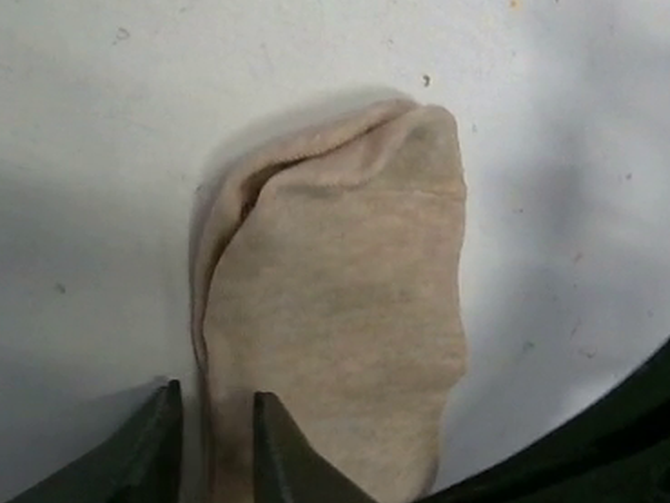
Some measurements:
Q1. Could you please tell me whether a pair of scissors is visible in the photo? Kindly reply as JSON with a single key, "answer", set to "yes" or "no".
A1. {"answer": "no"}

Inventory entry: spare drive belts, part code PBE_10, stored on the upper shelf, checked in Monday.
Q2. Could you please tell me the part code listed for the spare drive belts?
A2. PBE_10

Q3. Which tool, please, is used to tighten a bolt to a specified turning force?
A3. A torque wrench

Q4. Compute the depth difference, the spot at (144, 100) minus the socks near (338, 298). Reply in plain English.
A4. Looks like -3.4cm.

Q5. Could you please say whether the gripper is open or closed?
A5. It is open.

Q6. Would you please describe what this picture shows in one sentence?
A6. A beige sock-like piece of fabric lies on a pale, slightly speckled surface, with dark gripper fingers reaching in at the bottom.

